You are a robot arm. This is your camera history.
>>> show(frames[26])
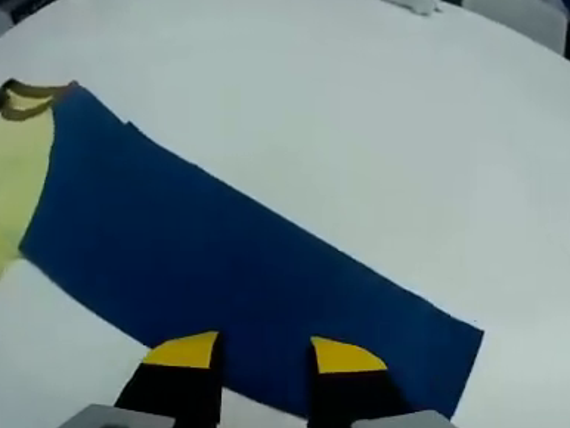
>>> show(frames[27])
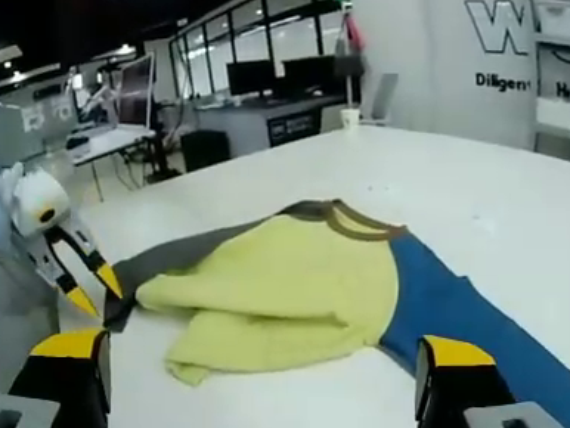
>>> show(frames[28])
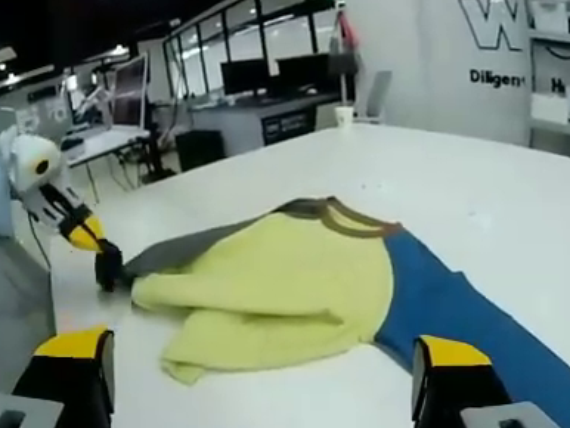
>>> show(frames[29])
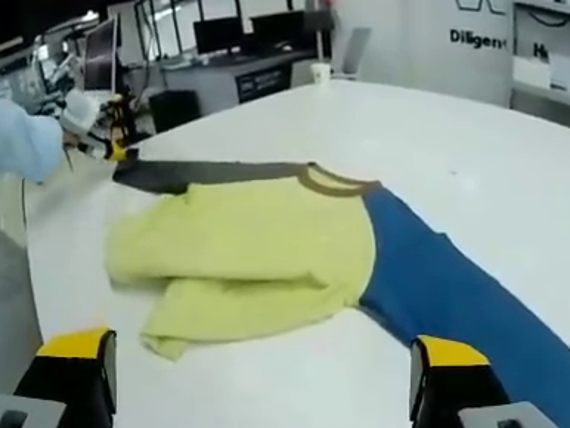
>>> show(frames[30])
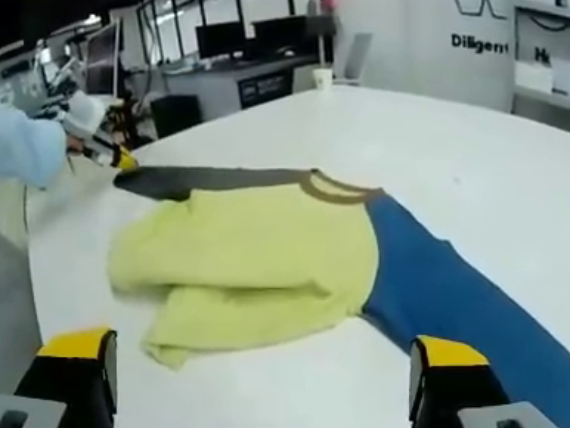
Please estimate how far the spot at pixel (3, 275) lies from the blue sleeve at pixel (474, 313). roughly 57.3 cm
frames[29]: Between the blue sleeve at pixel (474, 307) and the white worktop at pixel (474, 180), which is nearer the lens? The blue sleeve is the nearer one.
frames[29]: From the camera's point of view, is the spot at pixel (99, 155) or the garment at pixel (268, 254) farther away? The spot at pixel (99, 155) lies farther out.
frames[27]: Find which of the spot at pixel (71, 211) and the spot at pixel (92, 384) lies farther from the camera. The spot at pixel (71, 211).
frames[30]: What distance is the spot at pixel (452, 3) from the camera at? Roughly 182.9 cm.
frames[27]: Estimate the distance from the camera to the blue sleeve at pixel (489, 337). It's about 24.3 cm away.
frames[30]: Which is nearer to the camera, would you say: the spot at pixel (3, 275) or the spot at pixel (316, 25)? Looks like the spot at pixel (3, 275).
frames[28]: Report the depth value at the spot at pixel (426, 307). About 29.6 cm from the camera.
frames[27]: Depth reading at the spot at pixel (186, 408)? 21.9 cm, roughly.
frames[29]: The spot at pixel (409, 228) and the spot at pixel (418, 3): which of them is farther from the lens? The spot at pixel (418, 3) is more distant.
